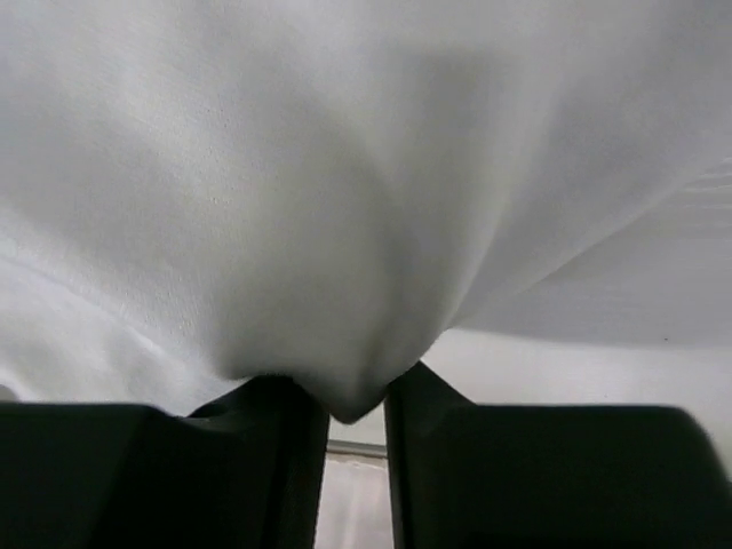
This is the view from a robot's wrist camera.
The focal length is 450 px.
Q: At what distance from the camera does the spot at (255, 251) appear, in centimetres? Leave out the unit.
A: 10.9
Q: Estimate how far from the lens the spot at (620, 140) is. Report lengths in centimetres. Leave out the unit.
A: 9.1
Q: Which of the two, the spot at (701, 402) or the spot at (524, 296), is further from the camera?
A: spot at (701, 402)
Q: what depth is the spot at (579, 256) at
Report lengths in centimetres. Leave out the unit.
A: 11.6
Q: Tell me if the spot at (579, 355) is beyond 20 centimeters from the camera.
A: Nope
